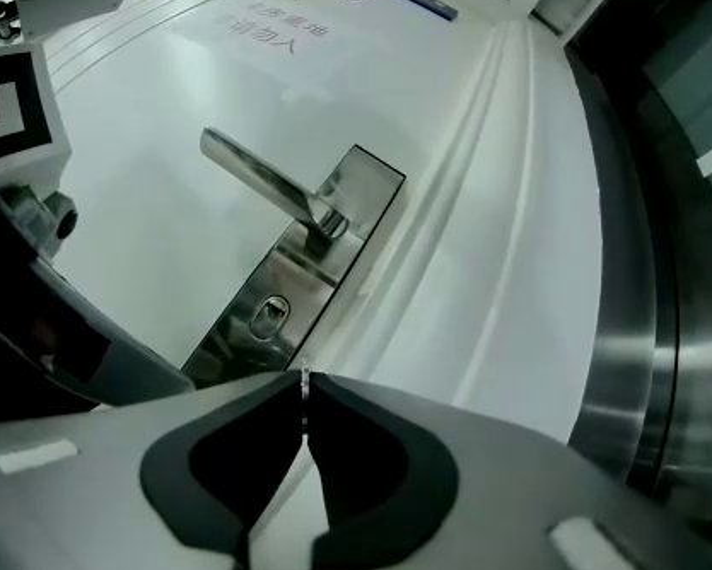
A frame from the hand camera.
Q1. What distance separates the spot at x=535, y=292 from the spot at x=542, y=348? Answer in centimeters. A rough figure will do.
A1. About 6 cm.

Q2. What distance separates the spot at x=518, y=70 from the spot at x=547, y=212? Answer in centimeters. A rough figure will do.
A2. About 37 cm.

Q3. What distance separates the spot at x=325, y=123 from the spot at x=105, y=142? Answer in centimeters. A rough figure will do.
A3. About 27 cm.

